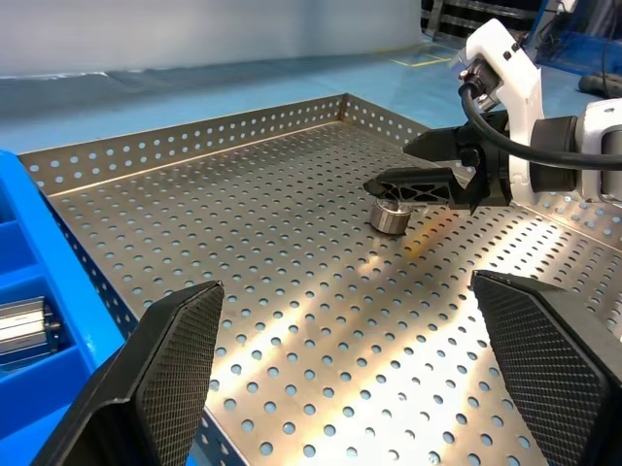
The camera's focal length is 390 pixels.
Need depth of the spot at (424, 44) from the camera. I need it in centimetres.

Estimated at 103.8 centimetres.

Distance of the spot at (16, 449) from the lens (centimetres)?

About 16.7 centimetres from the camera.

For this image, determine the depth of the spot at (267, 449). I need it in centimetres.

The spot at (267, 449) sits about 18.3 centimetres away.

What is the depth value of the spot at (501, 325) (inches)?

Somewhere near 3.6 inches.

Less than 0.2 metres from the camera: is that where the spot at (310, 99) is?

No.

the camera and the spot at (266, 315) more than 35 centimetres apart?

No.

